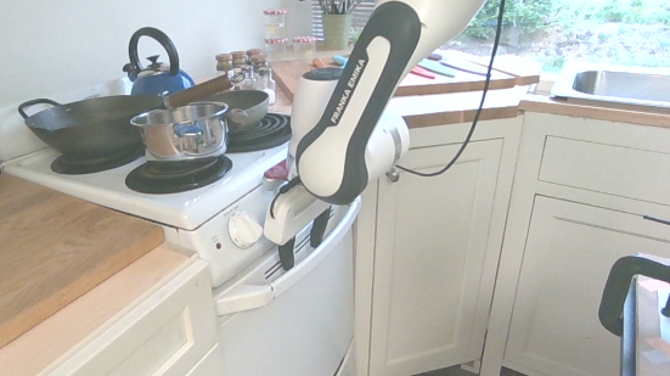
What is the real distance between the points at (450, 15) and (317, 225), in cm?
45.9
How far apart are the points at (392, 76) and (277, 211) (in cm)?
28.2
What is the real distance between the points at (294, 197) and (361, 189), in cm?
15.8
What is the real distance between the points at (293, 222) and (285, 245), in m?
0.064
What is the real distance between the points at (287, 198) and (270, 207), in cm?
2.9
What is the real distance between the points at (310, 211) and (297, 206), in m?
0.053
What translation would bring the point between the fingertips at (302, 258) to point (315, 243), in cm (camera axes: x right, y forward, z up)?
2.6, 2.3, 2.2
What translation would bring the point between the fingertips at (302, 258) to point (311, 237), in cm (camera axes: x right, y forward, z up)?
1.9, 2.3, 3.3
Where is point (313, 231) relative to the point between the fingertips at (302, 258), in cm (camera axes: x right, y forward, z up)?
2.1, 1.5, 4.6
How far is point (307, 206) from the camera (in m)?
0.754
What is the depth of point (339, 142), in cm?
56.0
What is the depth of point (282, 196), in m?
0.702
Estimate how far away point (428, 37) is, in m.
0.497
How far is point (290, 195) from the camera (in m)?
0.715
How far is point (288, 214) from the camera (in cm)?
70.6
